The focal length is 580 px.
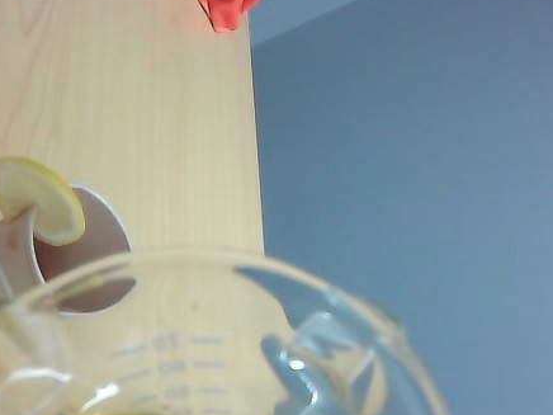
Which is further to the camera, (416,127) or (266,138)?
(266,138)

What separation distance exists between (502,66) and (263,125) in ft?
2.913

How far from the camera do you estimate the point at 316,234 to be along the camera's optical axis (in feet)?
6.350

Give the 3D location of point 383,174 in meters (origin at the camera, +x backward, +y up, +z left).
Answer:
(-1.910, 0.107, -0.351)

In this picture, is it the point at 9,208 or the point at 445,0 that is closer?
the point at 9,208

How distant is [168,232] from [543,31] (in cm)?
171.6

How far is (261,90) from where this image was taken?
2.413 metres

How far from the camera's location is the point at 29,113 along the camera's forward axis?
0.419 m

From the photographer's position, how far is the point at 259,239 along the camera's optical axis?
72.0cm

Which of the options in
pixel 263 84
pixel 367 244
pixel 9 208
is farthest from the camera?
pixel 263 84

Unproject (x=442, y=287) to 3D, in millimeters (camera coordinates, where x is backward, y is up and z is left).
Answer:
(-1635, -227, -468)

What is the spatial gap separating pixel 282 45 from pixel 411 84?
68.5 cm

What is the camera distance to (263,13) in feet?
7.871

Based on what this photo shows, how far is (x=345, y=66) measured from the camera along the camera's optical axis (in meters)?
2.235

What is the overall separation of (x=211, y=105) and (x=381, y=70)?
1.547m

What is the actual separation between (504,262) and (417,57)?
83.9 cm

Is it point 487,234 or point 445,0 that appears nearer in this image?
point 487,234

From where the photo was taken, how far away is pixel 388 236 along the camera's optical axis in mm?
1791

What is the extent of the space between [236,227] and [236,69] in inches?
10.09

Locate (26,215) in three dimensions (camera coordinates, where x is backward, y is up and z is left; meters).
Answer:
(-0.269, -0.004, 0.118)

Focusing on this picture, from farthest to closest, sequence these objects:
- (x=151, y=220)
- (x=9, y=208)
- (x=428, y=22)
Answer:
(x=428, y=22) > (x=151, y=220) > (x=9, y=208)

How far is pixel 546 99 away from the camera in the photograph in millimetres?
1746

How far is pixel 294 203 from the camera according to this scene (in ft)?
6.686
